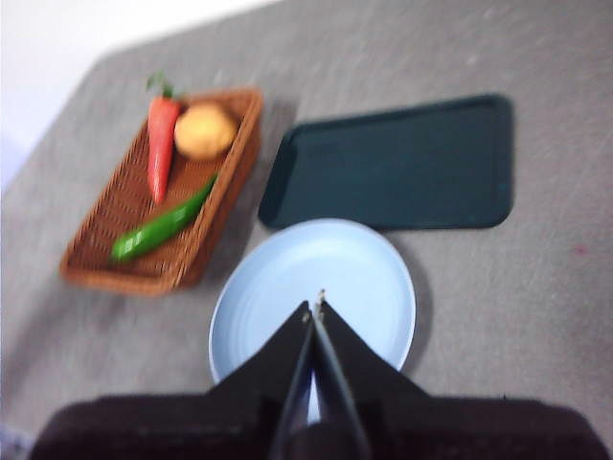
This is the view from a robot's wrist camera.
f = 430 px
Q: Left or right of the gripper: the dark tray at 402,164? Answer in a sentence.
A: I'd say right.
Q: how far ahead of the gripper tips is the dark tray at 402,164 along its axis
Tell me briefly.
A: Estimated 33.5 cm.
